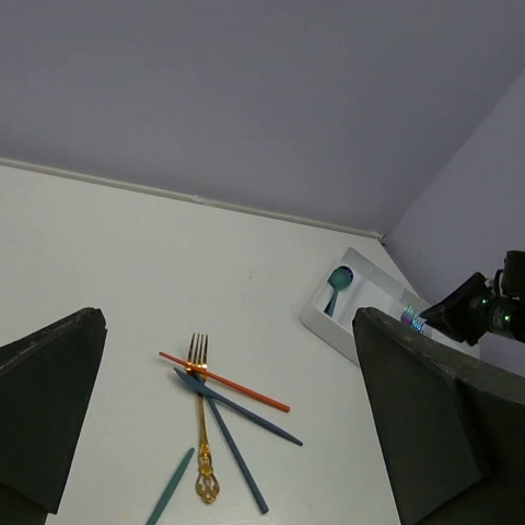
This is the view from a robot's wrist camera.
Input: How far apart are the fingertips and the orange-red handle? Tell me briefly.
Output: I estimate 42.8 centimetres.
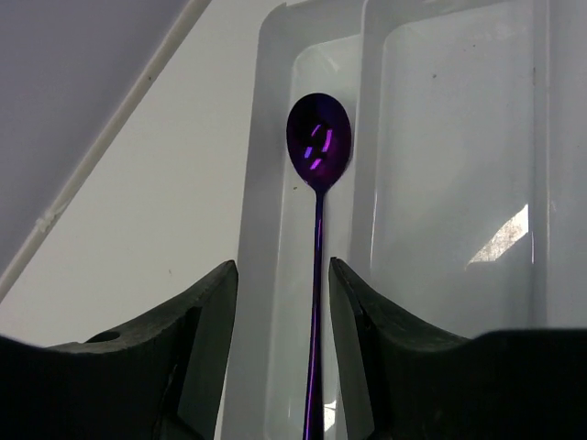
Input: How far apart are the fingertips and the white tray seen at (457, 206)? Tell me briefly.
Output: I estimate 9.8 centimetres.
